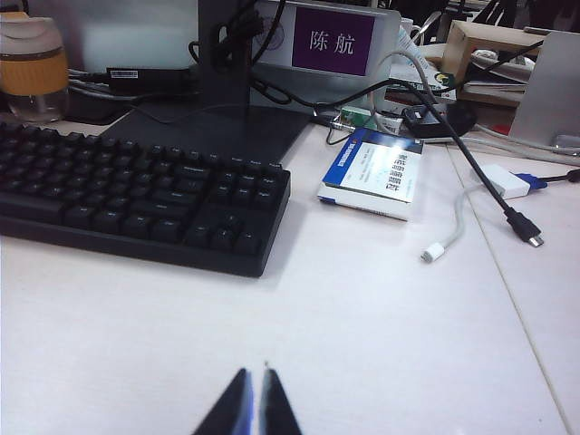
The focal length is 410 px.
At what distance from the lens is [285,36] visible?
604 mm

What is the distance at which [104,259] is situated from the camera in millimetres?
334

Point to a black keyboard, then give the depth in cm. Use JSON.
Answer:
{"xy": [136, 196], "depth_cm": 35.8}

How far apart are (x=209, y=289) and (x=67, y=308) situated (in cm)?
9.7

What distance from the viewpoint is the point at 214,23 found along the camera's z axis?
21.07 inches

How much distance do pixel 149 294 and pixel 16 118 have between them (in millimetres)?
400

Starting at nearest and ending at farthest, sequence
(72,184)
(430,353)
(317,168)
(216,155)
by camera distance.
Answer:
(430,353), (72,184), (216,155), (317,168)

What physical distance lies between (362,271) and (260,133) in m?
0.288

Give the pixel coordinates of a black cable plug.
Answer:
(526,227)

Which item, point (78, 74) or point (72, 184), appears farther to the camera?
point (78, 74)

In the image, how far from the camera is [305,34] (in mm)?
598

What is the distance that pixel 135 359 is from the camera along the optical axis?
0.259 metres

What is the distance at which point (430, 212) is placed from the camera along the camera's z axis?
0.443m

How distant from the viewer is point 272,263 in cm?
34.9

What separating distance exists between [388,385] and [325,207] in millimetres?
211

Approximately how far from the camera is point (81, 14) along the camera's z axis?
62.3 centimetres

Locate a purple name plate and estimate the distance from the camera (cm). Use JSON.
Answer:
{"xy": [332, 42], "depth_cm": 59.7}

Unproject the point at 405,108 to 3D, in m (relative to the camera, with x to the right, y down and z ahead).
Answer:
(0.167, -0.171, 0.638)

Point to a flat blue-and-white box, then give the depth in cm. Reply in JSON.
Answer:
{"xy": [373, 171], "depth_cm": 46.6}

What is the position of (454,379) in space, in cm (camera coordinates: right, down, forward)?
(10.1, 10.4, 26.7)

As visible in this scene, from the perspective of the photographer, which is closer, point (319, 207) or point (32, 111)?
point (319, 207)
